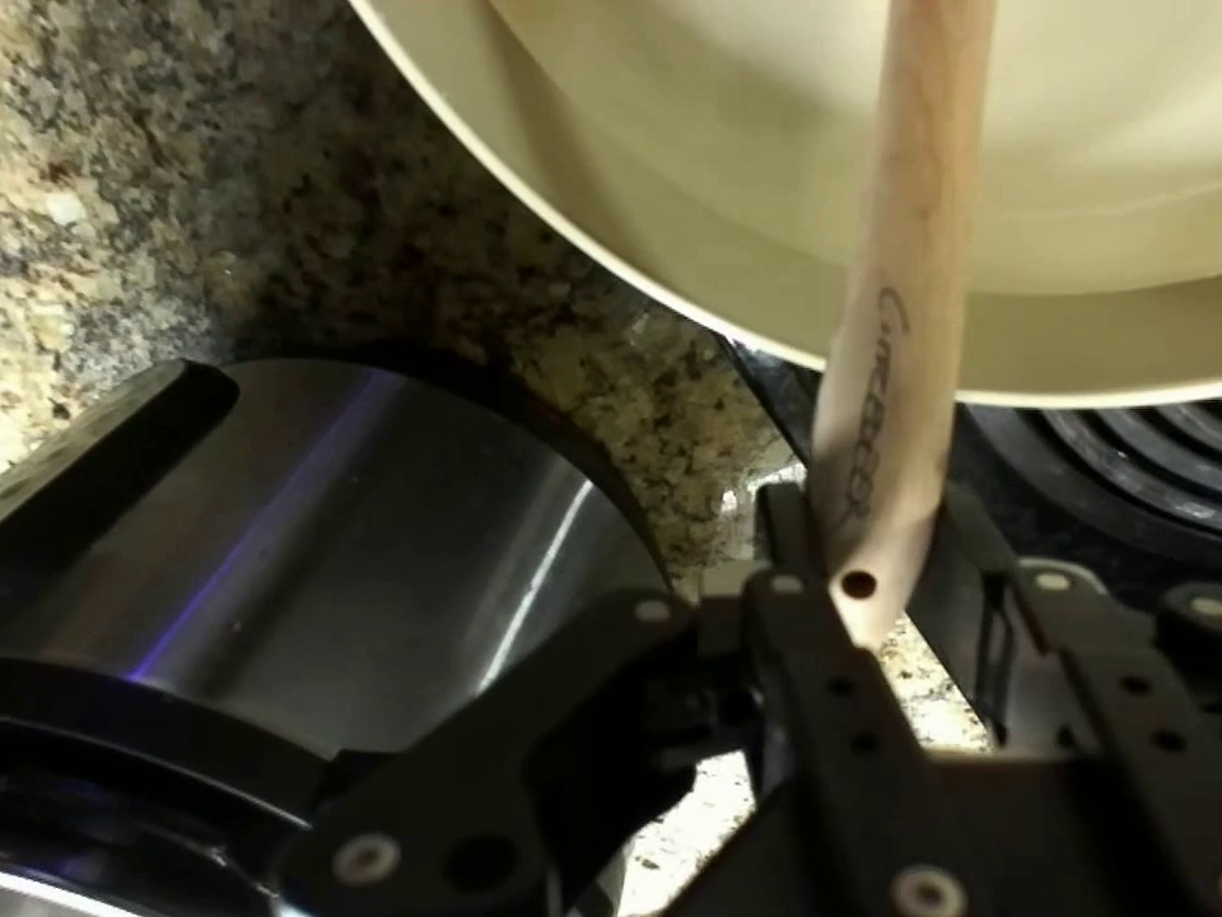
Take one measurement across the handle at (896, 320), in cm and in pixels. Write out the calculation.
Actual size ≈ 1.9 cm
Edge pixels: (844, 312), (962, 330)
Size in pixels = √((962 - 844)² + (330 - 312)²) = 119 px
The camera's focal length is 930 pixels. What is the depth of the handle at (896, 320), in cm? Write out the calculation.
Depth = focal length × actual size / size in pixels = 930 × 1.9 / 119 = 14.8 cm
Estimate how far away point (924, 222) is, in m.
0.150
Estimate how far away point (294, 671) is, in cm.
22.4
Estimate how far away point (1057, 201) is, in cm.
20.6
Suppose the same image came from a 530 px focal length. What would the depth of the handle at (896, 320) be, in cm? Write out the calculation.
Depth = focal length × actual size / size in pixels = 530 × 1.9 / 119 = 8.5 cm
